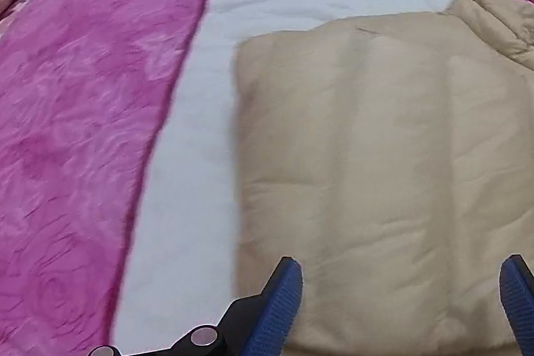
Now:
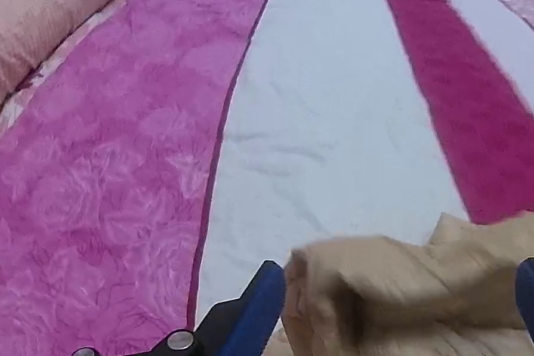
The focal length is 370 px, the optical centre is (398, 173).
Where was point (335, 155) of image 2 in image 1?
[351, 15]
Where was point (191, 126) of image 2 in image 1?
[171, 5]
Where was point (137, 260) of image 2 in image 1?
[79, 163]
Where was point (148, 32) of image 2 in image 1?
out of view
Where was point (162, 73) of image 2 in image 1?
out of view
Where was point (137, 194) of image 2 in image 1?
[94, 85]
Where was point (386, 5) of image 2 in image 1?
out of view
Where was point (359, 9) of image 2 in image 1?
out of view
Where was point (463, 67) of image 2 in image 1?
out of view
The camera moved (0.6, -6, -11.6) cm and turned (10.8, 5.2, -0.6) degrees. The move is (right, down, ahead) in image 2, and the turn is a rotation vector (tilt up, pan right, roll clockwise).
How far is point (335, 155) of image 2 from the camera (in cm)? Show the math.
Same point in image 1: (351, 15)
Lens distortion: too large to triangulate
Estimated depth: about 43.4 cm
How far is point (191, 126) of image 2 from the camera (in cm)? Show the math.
Same point in image 1: (171, 5)
Lens distortion: too large to triangulate
Estimated depth: about 42.1 cm
